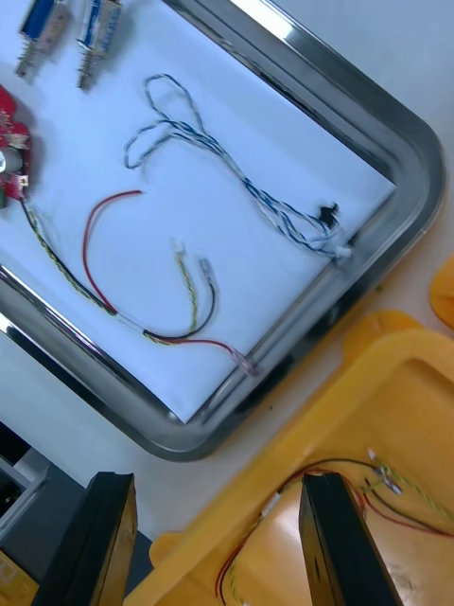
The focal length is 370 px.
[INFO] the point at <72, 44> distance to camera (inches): 9
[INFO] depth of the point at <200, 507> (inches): 12
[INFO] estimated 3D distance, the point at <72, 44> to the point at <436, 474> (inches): 15
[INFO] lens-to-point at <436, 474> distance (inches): 10
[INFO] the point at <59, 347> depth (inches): 10
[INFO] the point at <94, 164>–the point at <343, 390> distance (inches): 8
